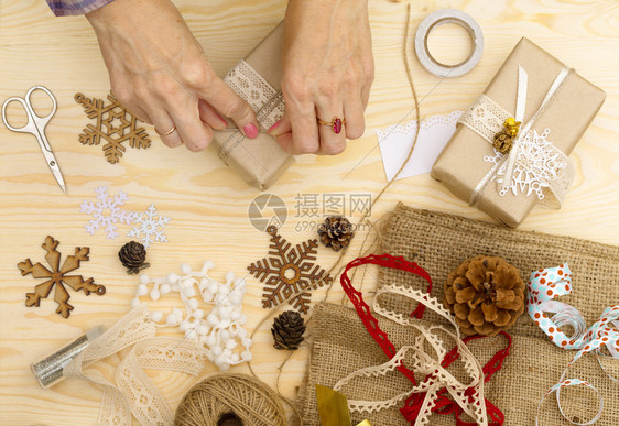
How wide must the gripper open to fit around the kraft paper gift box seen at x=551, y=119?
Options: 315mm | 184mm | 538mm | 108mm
108mm

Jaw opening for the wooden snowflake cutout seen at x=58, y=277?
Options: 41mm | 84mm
84mm

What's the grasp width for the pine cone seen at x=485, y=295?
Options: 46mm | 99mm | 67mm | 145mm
67mm

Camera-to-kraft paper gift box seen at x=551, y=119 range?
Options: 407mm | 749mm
749mm

